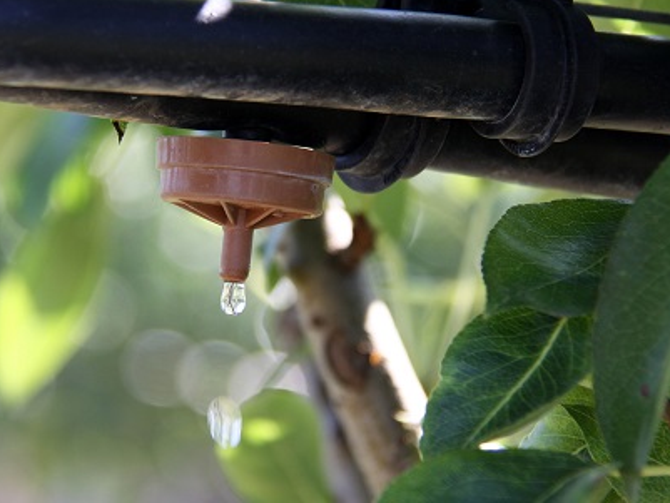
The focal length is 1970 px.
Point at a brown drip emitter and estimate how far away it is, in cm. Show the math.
Pixel: (243, 193)
Opposite edges: (162, 182), (323, 203)
Apparent size = √((323 - 162)² + (203 - 182)²) = 162 px
True size ≈ 2.7 cm
Depth = focal length × true size / apparent size = 1970 × 2.7 / 162 = 32.8 cm
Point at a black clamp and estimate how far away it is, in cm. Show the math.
Pixel: (540, 84)
Opposite edges: (343, 181), (577, 10)
Apparent size = √((577 - 343)² + (181 - 10)²) = 290 px
True size ≈ 4.8 cm
Depth = focal length × true size / apparent size = 1970 × 4.8 / 290 = 32.6 cm
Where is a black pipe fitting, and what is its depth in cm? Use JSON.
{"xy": [547, 62], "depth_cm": 31.6}
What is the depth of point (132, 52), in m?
0.289
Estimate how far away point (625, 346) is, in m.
0.292
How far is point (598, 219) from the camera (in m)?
0.337
